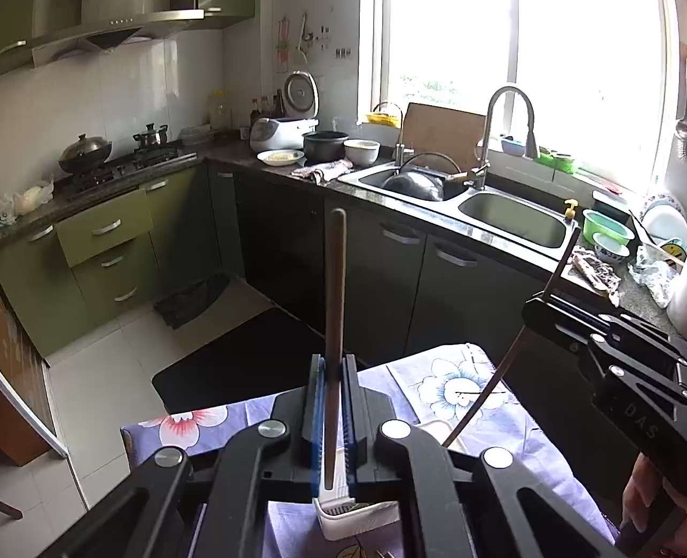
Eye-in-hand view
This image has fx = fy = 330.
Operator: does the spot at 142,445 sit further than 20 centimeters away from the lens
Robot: Yes
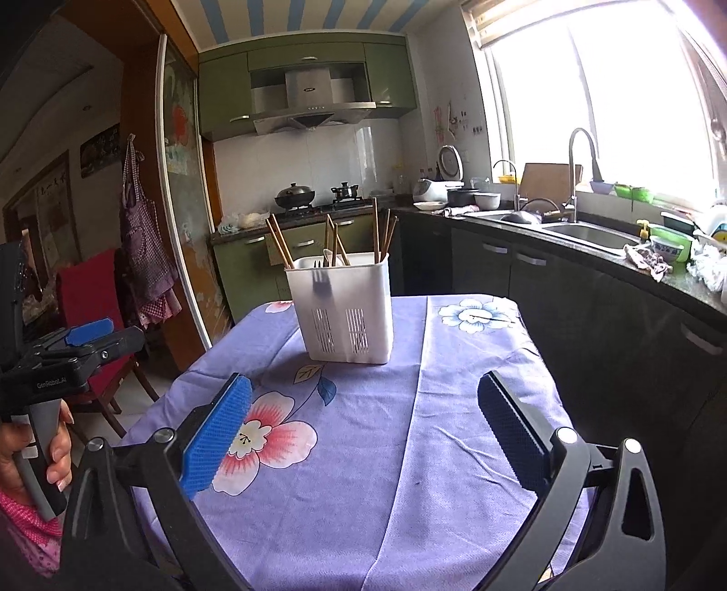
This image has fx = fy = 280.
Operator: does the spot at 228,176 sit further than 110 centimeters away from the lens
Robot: Yes
